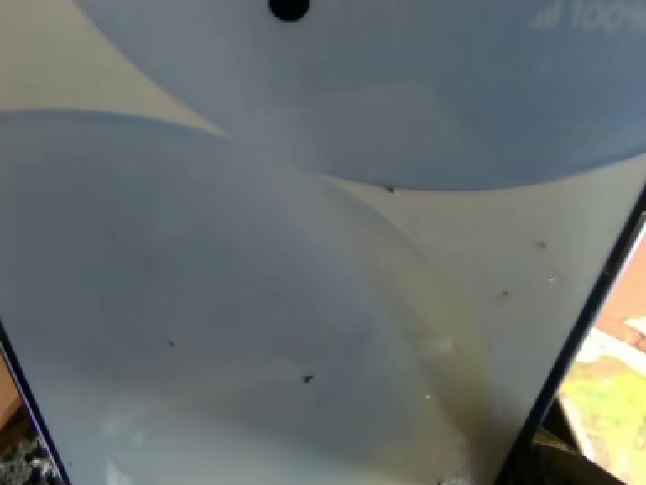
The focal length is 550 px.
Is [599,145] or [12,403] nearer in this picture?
[599,145]

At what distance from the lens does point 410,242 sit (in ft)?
0.203

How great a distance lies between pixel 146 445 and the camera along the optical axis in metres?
0.079

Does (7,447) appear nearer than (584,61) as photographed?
No

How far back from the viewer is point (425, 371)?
0.237ft

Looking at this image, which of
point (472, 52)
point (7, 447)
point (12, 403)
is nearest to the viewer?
point (472, 52)

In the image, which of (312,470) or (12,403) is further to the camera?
(12,403)

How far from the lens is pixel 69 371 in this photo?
7.0 centimetres

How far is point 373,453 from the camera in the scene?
0.081m

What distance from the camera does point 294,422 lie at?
7.7 cm

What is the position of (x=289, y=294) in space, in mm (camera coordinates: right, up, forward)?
(-4, -6, 65)

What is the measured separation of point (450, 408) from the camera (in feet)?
0.249

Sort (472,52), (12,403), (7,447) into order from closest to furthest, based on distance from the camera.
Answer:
(472,52)
(7,447)
(12,403)

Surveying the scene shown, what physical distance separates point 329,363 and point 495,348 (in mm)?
21

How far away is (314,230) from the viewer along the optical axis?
0.061 m

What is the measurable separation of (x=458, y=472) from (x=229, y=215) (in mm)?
55

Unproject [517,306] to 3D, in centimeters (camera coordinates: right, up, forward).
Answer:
(2.3, -0.8, 6.7)

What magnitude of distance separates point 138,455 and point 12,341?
0.026 m

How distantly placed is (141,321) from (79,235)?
0.013m

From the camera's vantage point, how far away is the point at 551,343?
2.75 inches

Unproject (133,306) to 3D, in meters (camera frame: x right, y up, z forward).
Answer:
(-0.023, -0.008, 0.065)

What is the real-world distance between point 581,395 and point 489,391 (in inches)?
45.70

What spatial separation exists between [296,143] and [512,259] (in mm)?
28
